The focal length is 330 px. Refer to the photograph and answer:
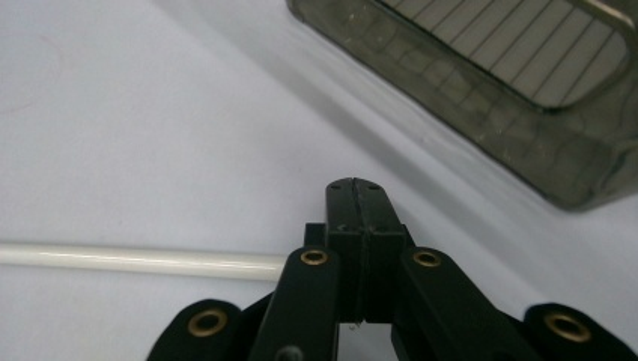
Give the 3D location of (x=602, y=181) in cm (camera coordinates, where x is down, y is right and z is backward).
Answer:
(0.0, 8.6, -9.9)

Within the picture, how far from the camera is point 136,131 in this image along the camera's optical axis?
122 mm

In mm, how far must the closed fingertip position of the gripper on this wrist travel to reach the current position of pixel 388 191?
18

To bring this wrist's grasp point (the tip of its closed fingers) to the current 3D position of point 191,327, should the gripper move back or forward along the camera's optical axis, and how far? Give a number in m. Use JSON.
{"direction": "back", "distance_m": 0.059}

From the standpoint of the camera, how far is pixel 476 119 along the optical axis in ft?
0.377

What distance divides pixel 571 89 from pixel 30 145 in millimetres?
215

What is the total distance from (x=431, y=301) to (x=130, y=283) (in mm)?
92

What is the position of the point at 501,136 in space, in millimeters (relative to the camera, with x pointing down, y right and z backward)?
(-15, 63, -113)

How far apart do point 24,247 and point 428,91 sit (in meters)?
0.147

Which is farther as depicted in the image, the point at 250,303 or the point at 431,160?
the point at 431,160

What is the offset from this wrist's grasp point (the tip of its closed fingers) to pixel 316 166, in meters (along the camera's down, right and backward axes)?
(-0.012, -0.009, -0.007)

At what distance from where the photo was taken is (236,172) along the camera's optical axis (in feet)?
0.385

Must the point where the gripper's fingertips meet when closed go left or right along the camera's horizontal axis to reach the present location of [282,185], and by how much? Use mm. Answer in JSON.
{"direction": "left", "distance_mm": 22}

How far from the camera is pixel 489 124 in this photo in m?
0.112

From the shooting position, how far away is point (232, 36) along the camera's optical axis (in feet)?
0.461

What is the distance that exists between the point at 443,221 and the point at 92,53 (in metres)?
0.154

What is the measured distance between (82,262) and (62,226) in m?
0.015

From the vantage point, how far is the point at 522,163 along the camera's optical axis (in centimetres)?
11.4

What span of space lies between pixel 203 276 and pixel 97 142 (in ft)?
0.214

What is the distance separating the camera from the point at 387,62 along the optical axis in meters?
0.126

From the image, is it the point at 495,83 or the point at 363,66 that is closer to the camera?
the point at 495,83

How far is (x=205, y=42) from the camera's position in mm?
139

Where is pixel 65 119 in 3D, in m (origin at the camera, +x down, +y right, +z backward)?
(-0.023, -0.096, -0.123)

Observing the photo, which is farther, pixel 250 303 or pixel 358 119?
pixel 358 119

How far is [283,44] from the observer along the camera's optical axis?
14.0cm
